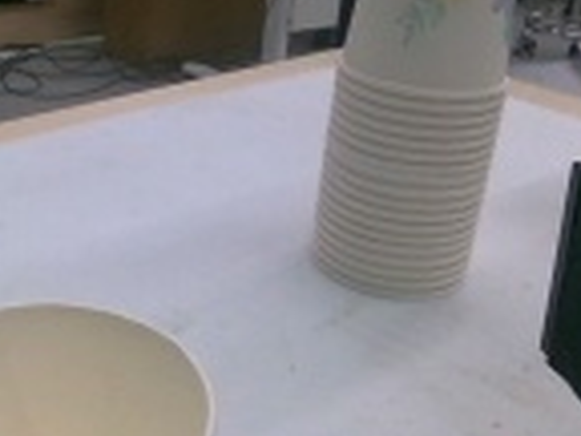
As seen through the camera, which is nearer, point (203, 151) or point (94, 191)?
point (94, 191)

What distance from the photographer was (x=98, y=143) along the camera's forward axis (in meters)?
0.52

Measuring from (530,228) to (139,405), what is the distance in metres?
0.33

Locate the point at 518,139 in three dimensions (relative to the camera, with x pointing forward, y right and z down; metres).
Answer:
(0.620, 0.149, -0.053)

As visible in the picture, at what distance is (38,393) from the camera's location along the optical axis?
207 millimetres

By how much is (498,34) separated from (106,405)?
23.2 centimetres

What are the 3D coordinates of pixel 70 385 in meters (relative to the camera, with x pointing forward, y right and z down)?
(0.208, -0.054, 0.041)

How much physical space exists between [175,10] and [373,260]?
2.42 meters

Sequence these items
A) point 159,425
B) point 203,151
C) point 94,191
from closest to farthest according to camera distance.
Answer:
point 159,425
point 94,191
point 203,151

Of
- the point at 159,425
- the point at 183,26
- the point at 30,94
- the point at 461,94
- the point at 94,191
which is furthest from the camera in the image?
the point at 183,26

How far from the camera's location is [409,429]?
31.7 cm

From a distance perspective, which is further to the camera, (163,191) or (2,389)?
(163,191)

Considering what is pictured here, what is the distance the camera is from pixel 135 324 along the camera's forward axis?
0.20 m

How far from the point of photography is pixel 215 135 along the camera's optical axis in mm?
555

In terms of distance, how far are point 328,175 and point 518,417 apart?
0.13 m

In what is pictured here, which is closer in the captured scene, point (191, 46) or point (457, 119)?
point (457, 119)

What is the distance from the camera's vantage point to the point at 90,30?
3.00 metres

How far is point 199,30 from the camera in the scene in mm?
2772

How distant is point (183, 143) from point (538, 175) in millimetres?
215

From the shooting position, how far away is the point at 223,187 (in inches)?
19.04

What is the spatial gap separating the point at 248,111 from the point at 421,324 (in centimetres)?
26.7

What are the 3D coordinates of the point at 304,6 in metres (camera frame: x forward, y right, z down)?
(2.425, 0.030, -0.580)

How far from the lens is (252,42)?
2.90 m
